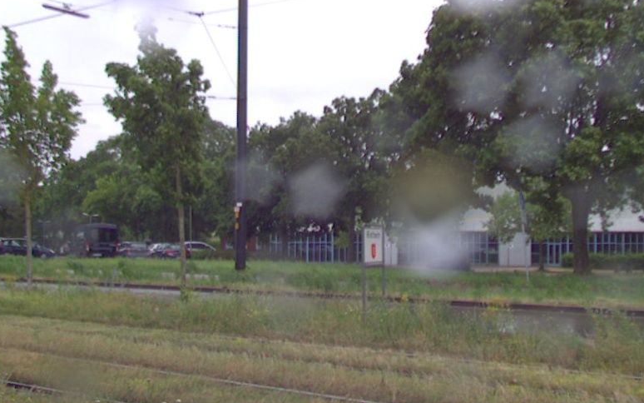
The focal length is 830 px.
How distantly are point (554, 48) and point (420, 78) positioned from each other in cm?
1002

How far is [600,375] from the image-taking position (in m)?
9.00

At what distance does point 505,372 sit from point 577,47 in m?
20.3

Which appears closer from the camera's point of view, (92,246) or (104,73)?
(104,73)

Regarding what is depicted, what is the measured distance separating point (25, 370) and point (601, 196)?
28425 millimetres

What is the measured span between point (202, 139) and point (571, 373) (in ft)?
36.2

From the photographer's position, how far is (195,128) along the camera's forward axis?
689 inches

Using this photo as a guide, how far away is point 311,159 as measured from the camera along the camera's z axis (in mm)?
46554

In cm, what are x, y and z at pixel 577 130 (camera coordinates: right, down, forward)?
(990, -268, 3295)

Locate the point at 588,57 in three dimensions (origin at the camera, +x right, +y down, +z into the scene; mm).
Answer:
(8601, -4533, 27417)

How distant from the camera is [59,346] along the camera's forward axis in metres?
11.3

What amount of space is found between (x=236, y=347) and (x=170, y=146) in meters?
6.81

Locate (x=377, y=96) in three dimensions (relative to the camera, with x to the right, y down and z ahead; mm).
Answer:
(3018, -5597, 46052)

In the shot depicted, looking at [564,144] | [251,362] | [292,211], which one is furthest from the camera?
[292,211]

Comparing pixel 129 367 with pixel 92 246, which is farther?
pixel 92 246

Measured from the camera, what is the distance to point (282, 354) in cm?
1081

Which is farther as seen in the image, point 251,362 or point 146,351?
point 146,351

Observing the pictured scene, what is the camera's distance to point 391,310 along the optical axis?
14.6 metres

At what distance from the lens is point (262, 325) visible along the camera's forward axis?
13.5m

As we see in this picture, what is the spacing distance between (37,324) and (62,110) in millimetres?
7645

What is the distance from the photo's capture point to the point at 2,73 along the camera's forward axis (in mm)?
20803

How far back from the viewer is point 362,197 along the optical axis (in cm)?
4558

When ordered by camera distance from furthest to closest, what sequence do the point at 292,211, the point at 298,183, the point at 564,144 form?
the point at 298,183 > the point at 292,211 > the point at 564,144
